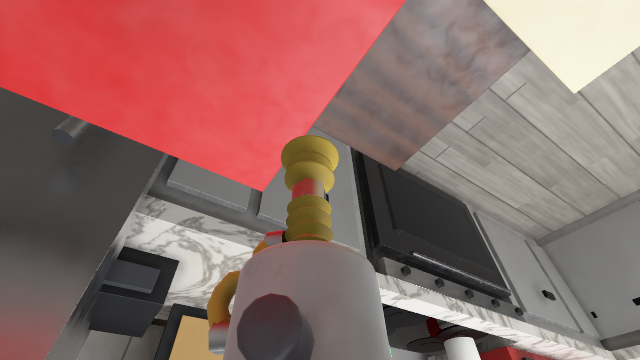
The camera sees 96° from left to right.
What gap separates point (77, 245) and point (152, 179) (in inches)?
9.86

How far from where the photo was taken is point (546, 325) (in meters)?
1.62

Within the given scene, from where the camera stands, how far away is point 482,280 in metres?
1.33

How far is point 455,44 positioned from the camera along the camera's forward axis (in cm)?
42.2

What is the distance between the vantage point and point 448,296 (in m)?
1.20

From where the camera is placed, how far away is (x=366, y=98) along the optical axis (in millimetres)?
481

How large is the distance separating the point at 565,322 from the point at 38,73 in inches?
96.57

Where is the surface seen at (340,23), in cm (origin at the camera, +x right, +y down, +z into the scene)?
(1.6, -11.9, 21.9)

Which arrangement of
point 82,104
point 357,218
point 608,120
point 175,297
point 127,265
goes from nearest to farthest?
1. point 82,104
2. point 127,265
3. point 175,297
4. point 357,218
5. point 608,120

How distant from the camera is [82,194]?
0.59m

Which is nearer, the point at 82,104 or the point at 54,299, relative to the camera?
the point at 82,104

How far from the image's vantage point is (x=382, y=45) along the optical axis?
0.42 meters

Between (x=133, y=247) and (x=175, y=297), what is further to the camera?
(x=175, y=297)

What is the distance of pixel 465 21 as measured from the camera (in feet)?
1.32

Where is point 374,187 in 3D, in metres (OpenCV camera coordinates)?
(0.269, 0.037, 1.420)

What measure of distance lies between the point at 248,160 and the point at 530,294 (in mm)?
2030

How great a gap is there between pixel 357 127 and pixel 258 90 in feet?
0.96

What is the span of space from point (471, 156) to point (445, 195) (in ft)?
0.95

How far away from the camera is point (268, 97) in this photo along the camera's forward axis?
26.1 cm

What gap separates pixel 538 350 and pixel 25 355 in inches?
81.87

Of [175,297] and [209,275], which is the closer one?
[209,275]

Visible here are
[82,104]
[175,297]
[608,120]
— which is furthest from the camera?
[608,120]

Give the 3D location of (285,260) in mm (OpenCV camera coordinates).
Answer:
(-8, 19, 68)
